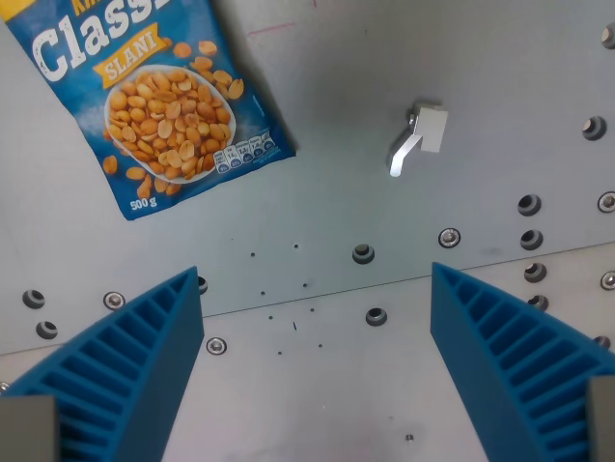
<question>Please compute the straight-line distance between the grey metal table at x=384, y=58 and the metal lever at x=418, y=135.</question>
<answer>Around 2 inches</answer>
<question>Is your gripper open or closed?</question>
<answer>My gripper is open.</answer>
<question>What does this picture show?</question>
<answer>A blue bag of peanuts and a small white and metal part lie on a grey surface with holes, with my blue gripper fingers in view.</answer>
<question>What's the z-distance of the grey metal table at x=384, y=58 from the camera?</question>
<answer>Around 16 inches</answer>
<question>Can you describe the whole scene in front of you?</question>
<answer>I'm looking down at a grey metal surface dotted with holes and screws, with a seam running across it. A blue bag of peanuts lies at the upper left, and a small light-coloured block with a shiny metal lever lies at the upper right. My two blue fingers reach in from the lower left and lower right, with nothing between them.</answer>
